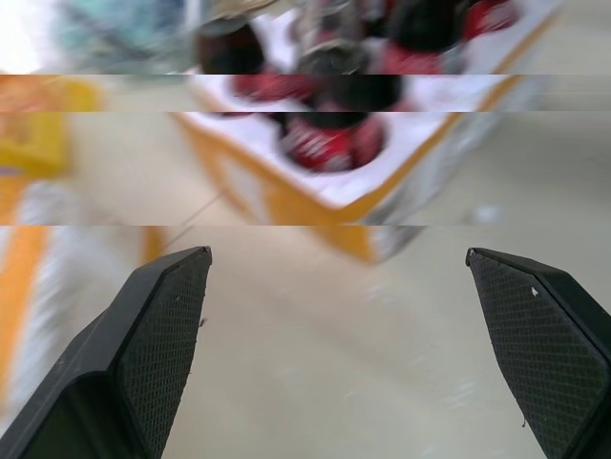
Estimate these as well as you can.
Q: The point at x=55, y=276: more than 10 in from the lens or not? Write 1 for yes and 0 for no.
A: 0
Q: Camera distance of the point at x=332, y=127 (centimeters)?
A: 20
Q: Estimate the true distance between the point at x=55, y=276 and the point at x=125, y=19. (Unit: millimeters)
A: 376
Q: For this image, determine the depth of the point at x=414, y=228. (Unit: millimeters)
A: 283
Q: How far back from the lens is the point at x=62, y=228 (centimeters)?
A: 21
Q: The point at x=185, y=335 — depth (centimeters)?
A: 8
